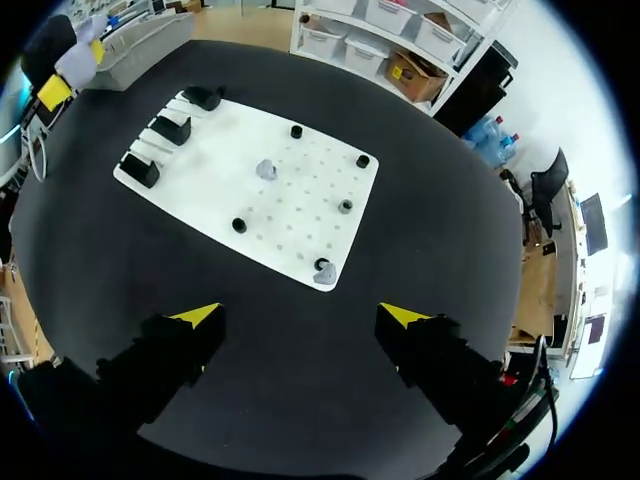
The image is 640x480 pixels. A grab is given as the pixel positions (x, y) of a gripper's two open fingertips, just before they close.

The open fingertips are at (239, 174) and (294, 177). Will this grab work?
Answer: Yes

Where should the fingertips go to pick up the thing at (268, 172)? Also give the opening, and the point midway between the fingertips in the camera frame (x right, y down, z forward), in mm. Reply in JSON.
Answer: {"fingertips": [[246, 182], [284, 180]], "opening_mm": 35, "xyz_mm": [-39, -48, 190]}

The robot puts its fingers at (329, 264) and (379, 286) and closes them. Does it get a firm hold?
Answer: No

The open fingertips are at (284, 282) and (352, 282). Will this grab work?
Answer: Yes

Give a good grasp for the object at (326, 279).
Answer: [[293, 282], [344, 268]]

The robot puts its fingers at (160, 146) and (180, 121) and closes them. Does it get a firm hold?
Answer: Yes

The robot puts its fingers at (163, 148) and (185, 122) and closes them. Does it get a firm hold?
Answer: Yes

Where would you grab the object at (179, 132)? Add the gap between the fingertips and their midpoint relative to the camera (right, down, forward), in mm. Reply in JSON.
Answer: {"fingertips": [[151, 131], [203, 137]], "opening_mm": 84, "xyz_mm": [-154, -115, 190]}

